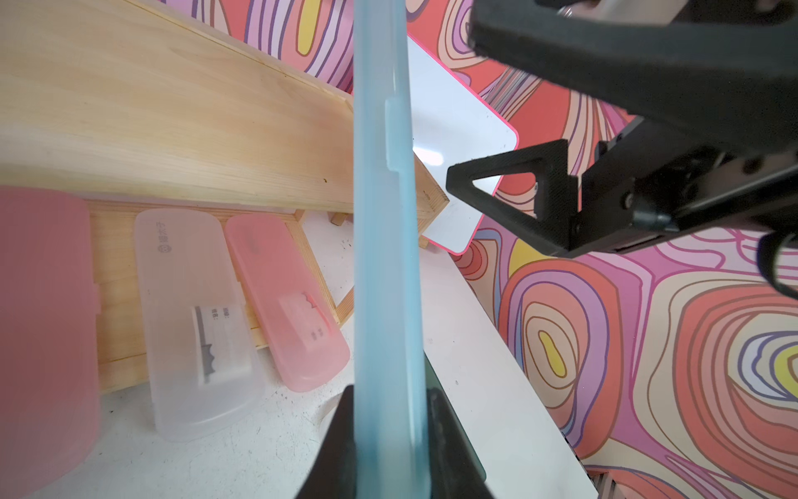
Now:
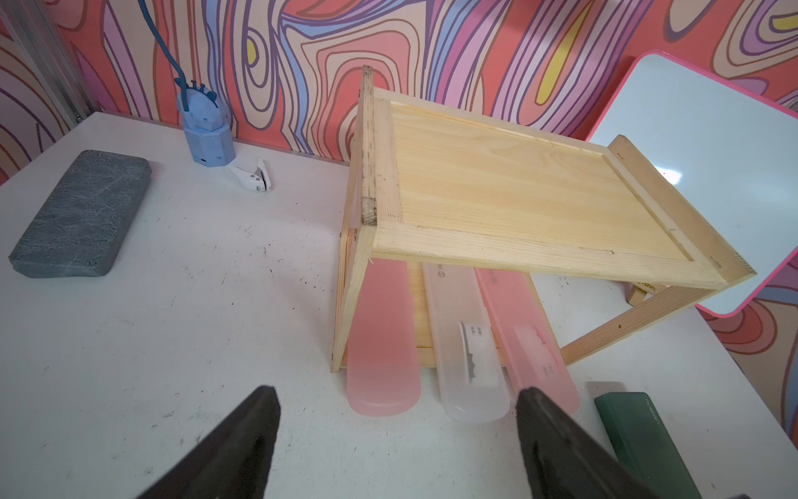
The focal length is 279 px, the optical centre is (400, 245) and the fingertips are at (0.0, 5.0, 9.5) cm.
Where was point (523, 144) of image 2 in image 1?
[239, 60]
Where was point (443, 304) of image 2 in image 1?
[165, 288]
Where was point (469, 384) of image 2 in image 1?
[204, 384]
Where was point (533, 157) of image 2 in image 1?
[251, 78]
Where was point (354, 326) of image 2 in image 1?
out of view
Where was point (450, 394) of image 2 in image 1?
[169, 409]
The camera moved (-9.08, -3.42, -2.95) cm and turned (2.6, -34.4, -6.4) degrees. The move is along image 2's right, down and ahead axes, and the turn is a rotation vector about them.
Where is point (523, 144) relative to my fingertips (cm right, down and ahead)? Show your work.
Same point in image 1: (239, 60)
Lens distortion: small
Corrected for the turn = (239, 60) rotated by (-2.6, 34.4, 6.4) degrees = (440, 92)
Disparity in x = 440 − 523 = -83 px
Pixels from centre = 440 − 400 = 40 px
Depth = (focal length × move right − pixels from centre × move ahead) / disparity = (279 × (-9.08) − 40 × (-2.95)) / (-83) = (-2533.32 − (-118)) / (-83) = -2415.32 / (-83) = 29.1 cm
Right of the camera ≈ 12.8 cm
Down from the camera ≈ -9.9 cm
From the fingertips = (right, down, depth) − fingertips = (12.8, -9.9, 29.1) − (0.0, 5.0, 9.5) = (12.8, -14.9, 19.6) cm
Between the fingers? no
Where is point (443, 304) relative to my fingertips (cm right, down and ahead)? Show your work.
Same point in image 1: (165, 288)
Lens distortion: small
Corrected for the turn = (165, 288) rotated by (-2.6, 34.4, 6.4) degrees = (368, 277)
Disparity in x = 368 − 443 = -75 px
Pixels from centre = 368 − 400 = -32 px
Depth = (focal length × move right − pixels from centre × move ahead) / disparity = (279 × (-9.08) − (-32) × (-2.95)) / (-75) = (-2533.32 − 94.4) / (-75) = -2627.72 / (-75) = 35.0 cm
Right of the camera ≈ 5.3 cm
Down from the camera ≈ 6.9 cm
From the fingertips = (right, down, depth) − fingertips = (5.3, 6.9, 35.0) − (0.0, 5.0, 9.5) = (5.3, 1.9, 25.5) cm
Between the fingers? no
